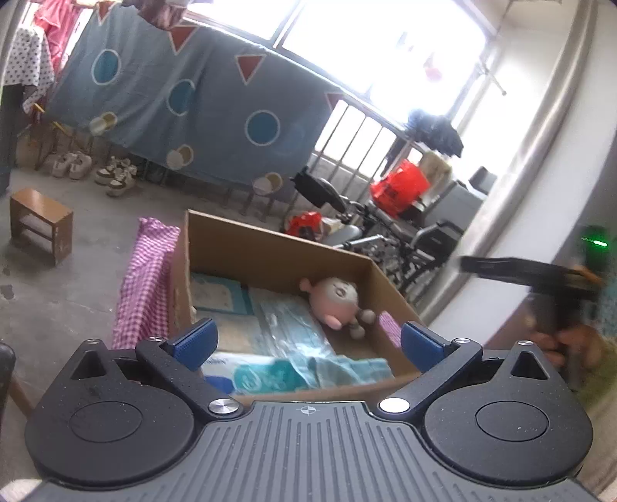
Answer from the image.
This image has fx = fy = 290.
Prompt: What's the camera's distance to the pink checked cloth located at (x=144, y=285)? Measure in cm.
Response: 32.2 centimeters or so.

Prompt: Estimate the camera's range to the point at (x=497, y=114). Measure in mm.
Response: About 1604 millimeters from the camera.

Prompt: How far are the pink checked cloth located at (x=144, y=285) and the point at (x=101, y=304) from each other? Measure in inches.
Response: roughly 26.7 inches

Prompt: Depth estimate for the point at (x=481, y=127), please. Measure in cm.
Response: Roughly 175.4 centimeters from the viewpoint.

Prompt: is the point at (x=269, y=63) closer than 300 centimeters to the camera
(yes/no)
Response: yes

